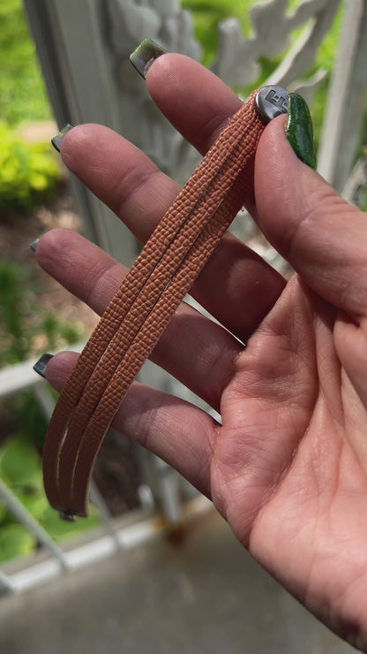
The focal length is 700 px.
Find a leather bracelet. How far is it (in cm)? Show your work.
Position in the image: (149, 302)
Opposite edges: (47, 493), (269, 87)
Apparent size = sqrt((269 - 47)^2 + (493 - 87)^2) = 463 px
Physical size ≈ 12.8 cm
Distance = focal length * physical size / apparent size = 700 * 12.8 / 463 = 19.4 cm
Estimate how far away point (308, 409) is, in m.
0.203
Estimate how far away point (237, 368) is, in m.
0.209
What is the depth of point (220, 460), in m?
0.203
